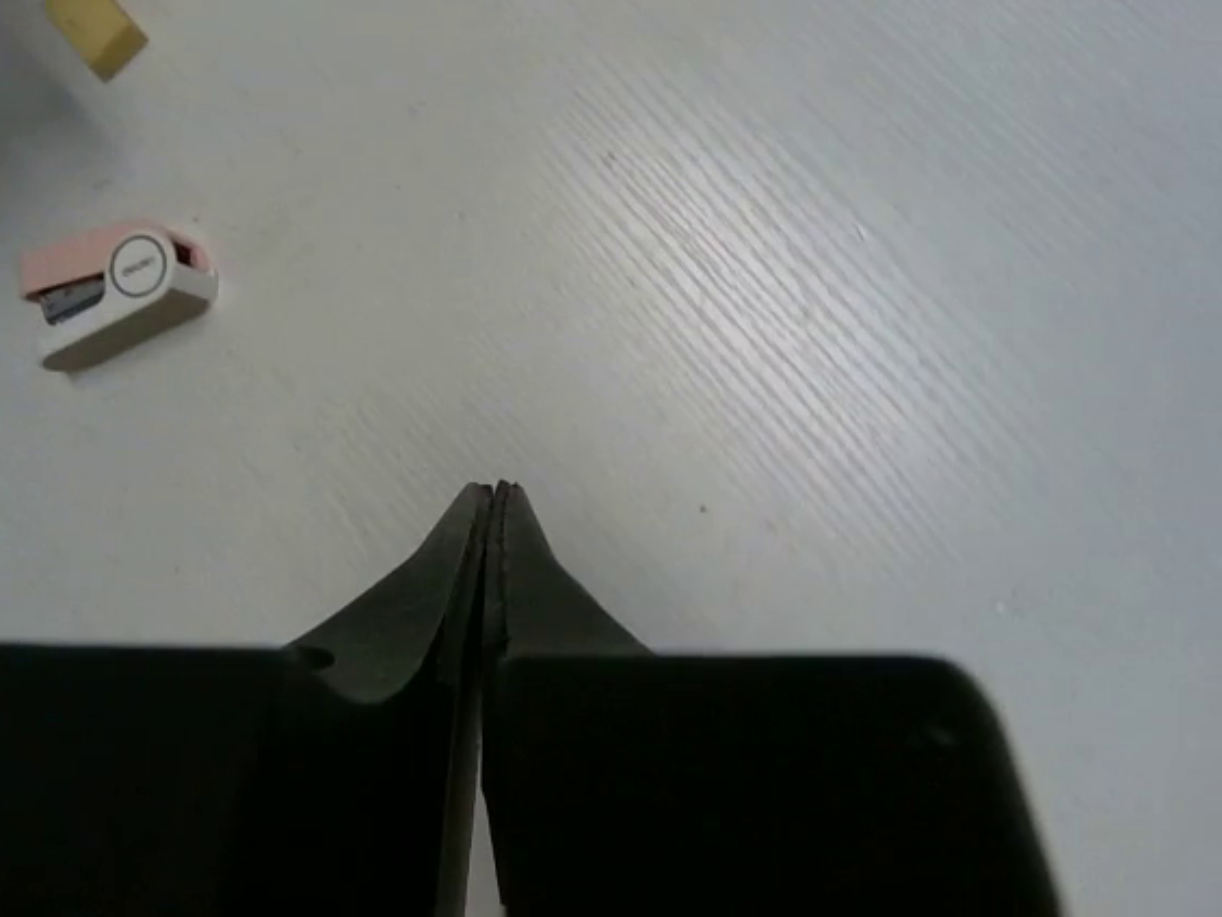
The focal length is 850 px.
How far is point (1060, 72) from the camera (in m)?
0.25
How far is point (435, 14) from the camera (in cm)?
29.1
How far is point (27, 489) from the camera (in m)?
0.31
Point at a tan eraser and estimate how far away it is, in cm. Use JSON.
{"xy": [104, 35], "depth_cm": 30.1}
